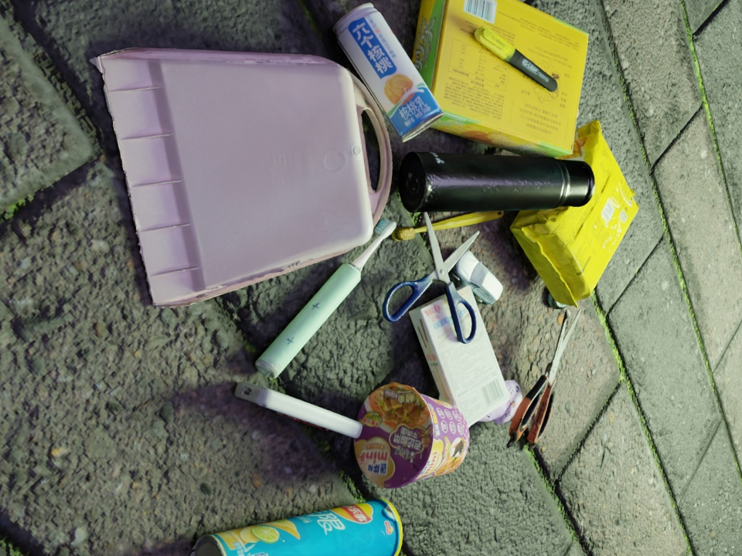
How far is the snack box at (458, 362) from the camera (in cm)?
86.9
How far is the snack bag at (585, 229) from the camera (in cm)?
100.3
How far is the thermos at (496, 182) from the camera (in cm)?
85.5
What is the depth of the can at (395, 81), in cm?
73.2
